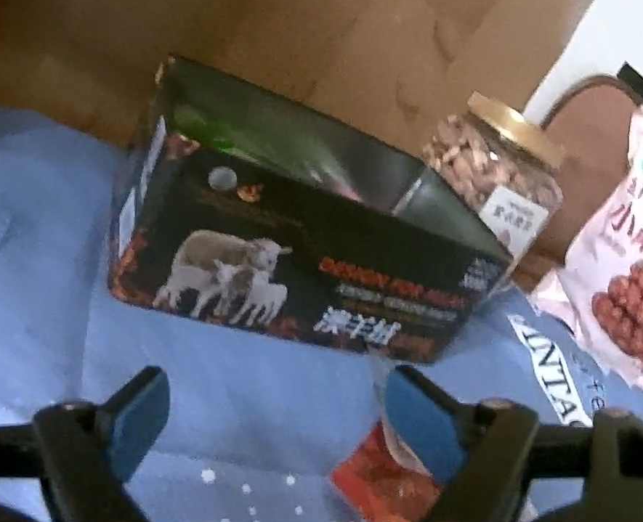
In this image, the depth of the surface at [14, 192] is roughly 9 in.
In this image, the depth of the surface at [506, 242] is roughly 15 in.
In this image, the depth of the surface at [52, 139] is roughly 11 in.
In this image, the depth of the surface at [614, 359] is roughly 19 in.
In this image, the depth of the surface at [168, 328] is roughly 9 in.
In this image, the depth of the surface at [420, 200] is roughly 15 in.
